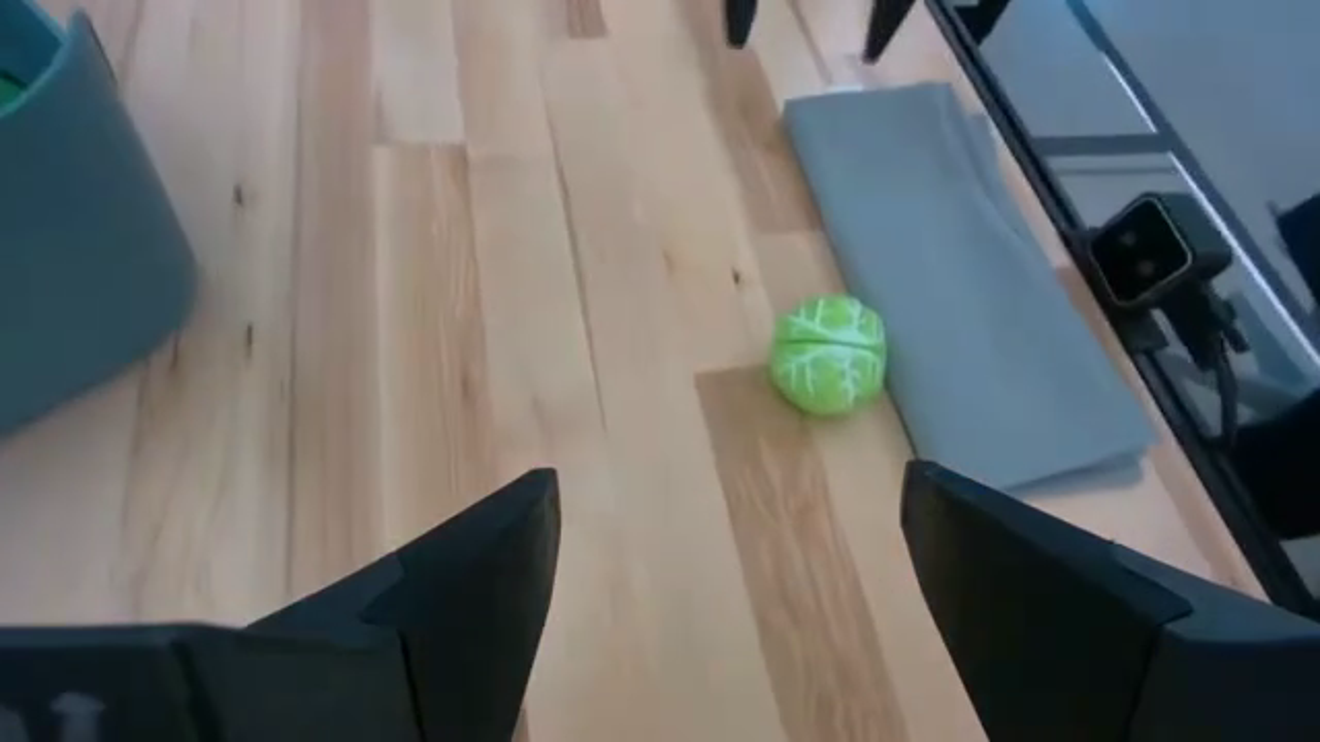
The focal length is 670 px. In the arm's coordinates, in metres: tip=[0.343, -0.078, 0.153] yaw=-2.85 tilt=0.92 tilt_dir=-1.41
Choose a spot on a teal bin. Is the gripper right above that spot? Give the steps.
Teal bin: at (97, 275)
Spot straight below the gripper: (624, 656)
Gap right in the picture ≈ -0.185 m
Gap up in the picture ≈ 0.101 m
Picture right, in the arm's axes = (cos(yaw), sin(yaw)) = (cos(-2.85), sin(-2.85)) = (-0.958, -0.287)
Picture up, in the arm's axes = (-sin(yaw), cos(yaw)) = (0.287, -0.958)
Move = gap right × picture right + gap up × picture up = -0.185 × (-0.958, -0.287) + 0.101 × (0.287, -0.958) = (0.206, -0.044) m
New position = tip + move = (0.343, -0.078) + (0.206, -0.044) = (0.549, -0.122) m
Distance to move = √(0.206² + (-0.044)²) = 0.211 m
Lined up (within 0.02 m)? 0.211 ≥ 0.02, so no
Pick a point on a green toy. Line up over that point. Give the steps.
Green toy: at (832, 351)
Spot straight below the gripper: (624, 656)
Gap right in the picture ≈ 0.075 m
Gap up in the picture ≈ 0.112 m
Picture right, in the arm's axes = (cos(yaw), sin(yaw)) = (cos(-2.85), sin(-2.85)) = (-0.958, -0.287)
Picture up, in the arm's axes = (-sin(yaw), cos(yaw)) = (0.287, -0.958)
Move = gap right × picture right + gap up × picture up = 0.075 × (-0.958, -0.287) + 0.112 × (0.287, -0.958) = (-0.040, -0.129) m
New position = tip + move = (0.343, -0.078) + (-0.040, -0.129) = (0.303, -0.207) m
Distance to move = √((-0.040)² + (-0.129)²) = 0.135 m
Lined up before the move (within 0.02 m)? 0.135 ≥ 0.02, so no
